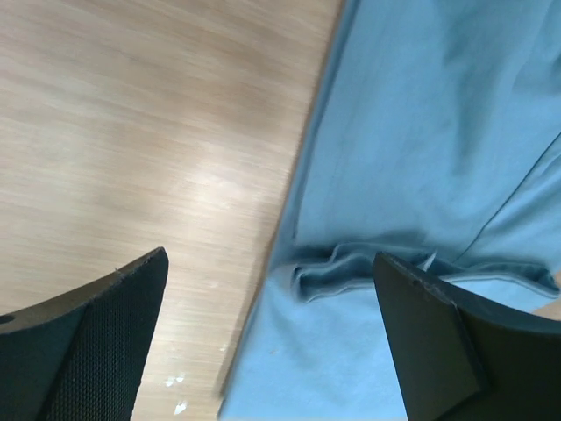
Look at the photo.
[request] depth from camera for the spot at pixel column 469, row 378
I need it in centimetres. No need to be exact. Don't use digits.
[reply] eight centimetres
[request] Where along the depth axis is the spot at pixel column 155, row 200, counting from the camera, in centimetres? No need to be exact. Don't use digits.
[reply] twenty-one centimetres
[request] Please compute the straight-line distance between the spot at pixel column 406, row 355 and the spot at pixel column 155, row 200. I need it in centimetres. No need to be exact. Don't use digits.
[reply] sixteen centimetres
[request] How much farther from the camera is the spot at pixel column 308, row 383 than the spot at pixel column 311, row 269, in centimetres? No need to be exact. Don't use digits.
[reply] eight centimetres
